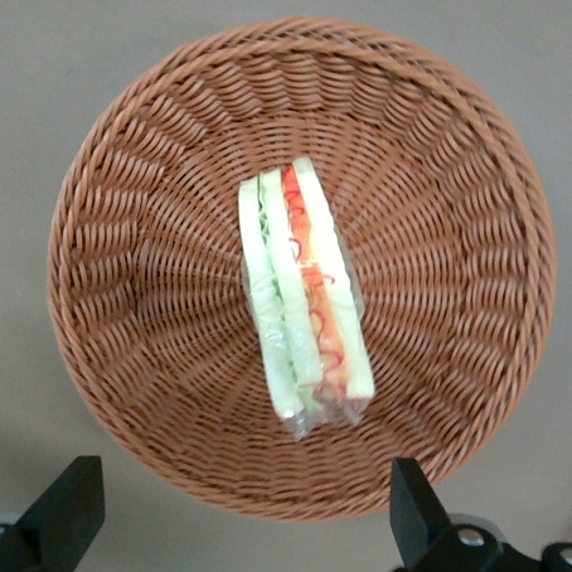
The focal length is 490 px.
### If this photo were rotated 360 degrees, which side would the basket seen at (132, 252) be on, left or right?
Left.

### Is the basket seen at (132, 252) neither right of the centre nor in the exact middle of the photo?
Yes.

